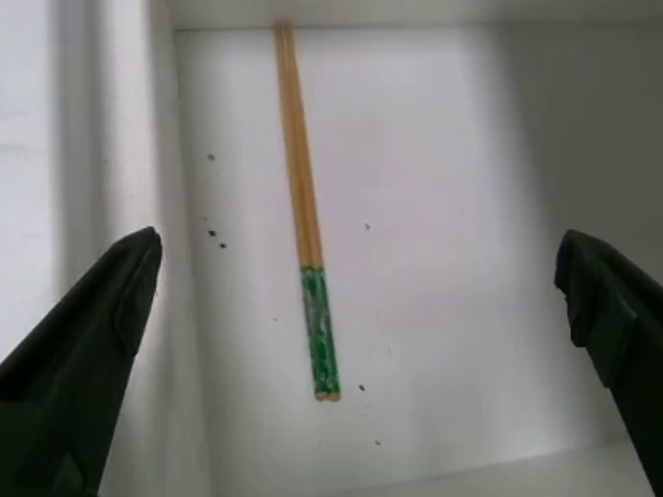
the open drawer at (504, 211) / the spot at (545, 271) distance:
39 millimetres
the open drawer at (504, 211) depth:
281 millimetres
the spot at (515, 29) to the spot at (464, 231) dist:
131 millimetres
